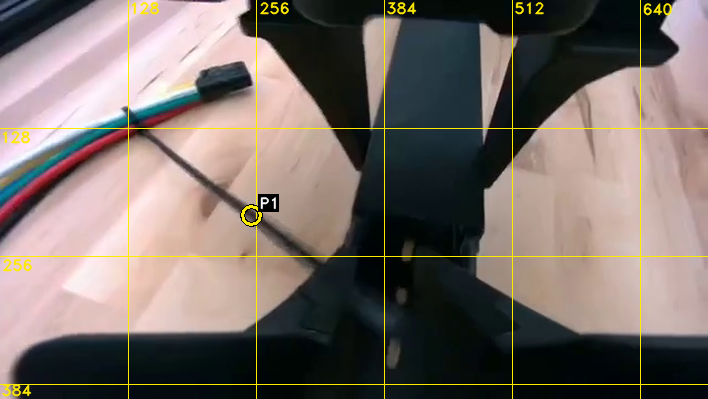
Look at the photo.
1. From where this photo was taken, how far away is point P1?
7.6 in.
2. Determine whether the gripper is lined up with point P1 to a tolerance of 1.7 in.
No.
